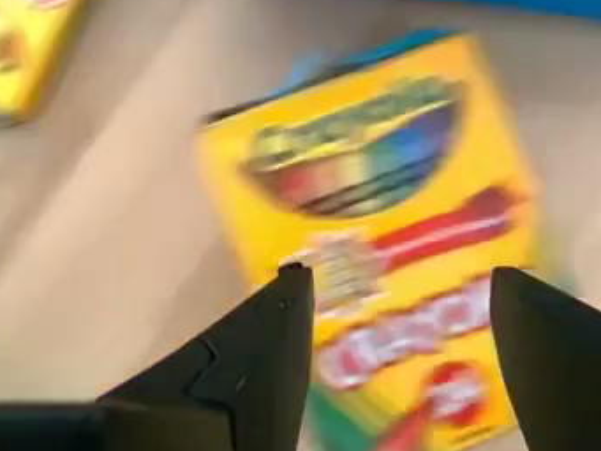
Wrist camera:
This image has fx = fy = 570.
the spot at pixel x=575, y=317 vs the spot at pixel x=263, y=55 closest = the spot at pixel x=575, y=317
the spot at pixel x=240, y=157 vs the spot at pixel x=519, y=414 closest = the spot at pixel x=519, y=414
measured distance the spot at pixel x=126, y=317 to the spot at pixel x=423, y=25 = 0.121 m
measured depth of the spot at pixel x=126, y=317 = 0.169 m
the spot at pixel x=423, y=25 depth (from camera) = 0.163 m
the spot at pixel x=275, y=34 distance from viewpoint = 0.165 m
